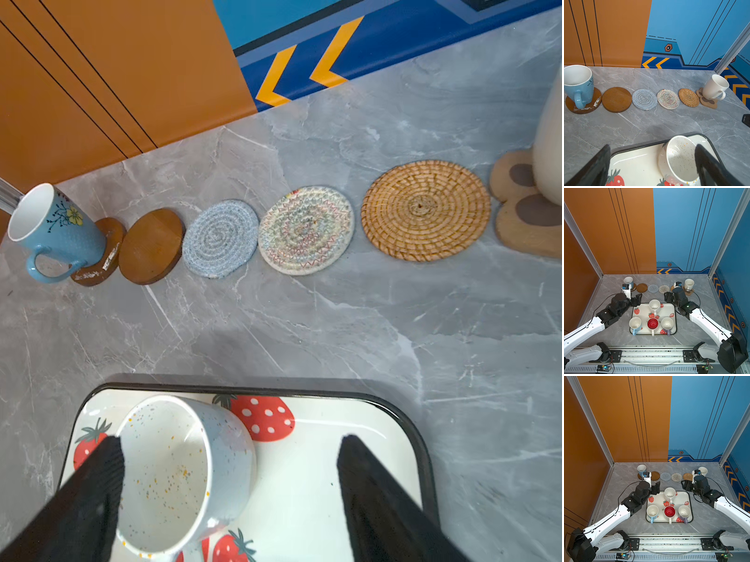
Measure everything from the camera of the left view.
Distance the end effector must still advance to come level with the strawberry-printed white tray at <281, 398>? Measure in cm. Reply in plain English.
13.9cm more.
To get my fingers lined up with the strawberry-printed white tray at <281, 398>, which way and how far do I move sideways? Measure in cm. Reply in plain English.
Approximately 4.3cm right.
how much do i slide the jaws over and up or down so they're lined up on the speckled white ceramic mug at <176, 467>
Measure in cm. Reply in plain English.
You'd go 5.1cm left and 19.1cm down.
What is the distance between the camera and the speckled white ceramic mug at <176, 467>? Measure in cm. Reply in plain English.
That's 28.8cm.
